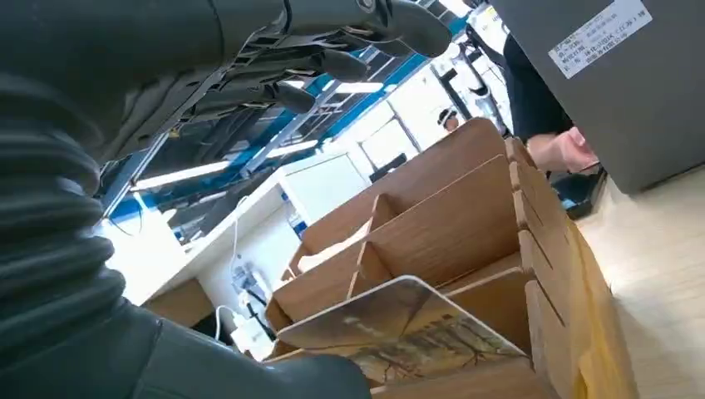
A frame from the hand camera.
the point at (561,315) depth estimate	12.8 centimeters
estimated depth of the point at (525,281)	12.7 centimeters
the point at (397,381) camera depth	13.2 centimeters
